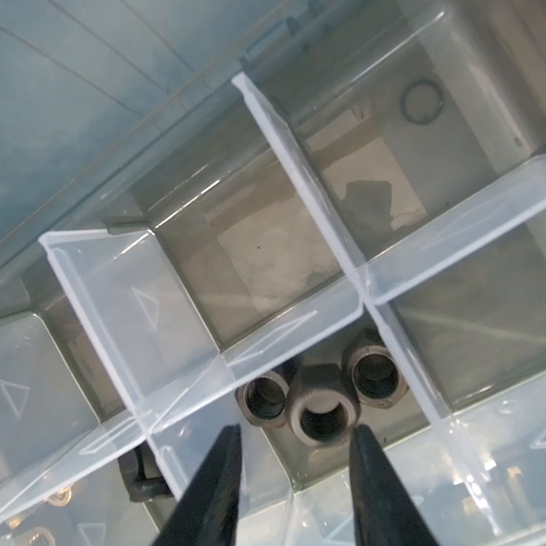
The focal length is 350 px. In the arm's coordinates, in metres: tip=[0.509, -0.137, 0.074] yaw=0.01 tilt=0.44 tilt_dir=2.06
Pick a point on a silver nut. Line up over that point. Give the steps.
Silver nut: pixel (371, 368)
Going straight down, the gripper lands at: (310, 386)
Gap right in the image ≈ 0.021 m
Gap up in the image ≈ 0.001 m
Image right, in the arm's axes = (cos(yaw), sin(yaw)) = (cos(0.01), sin(0.01)) = (1.000, 0.010)
Image up, in the arm's axes = (-sin(yaw), cos(yaw)) = (-0.010, 1.000)
Move = gap right * image right + gap up * image up = 0.021 * (1.000, 0.010) + 0.001 * (-0.010, 1.000) = (0.021, 0.001) m
New position = tip + move = (0.509, -0.137) + (0.021, 0.001) = (0.530, -0.136) m
Length of the move = sqrt(0.021^2 + 0.001^2) = 0.021 m
Lined up before the move (within 0.02 m)? 0.021 >= 0.02, so no
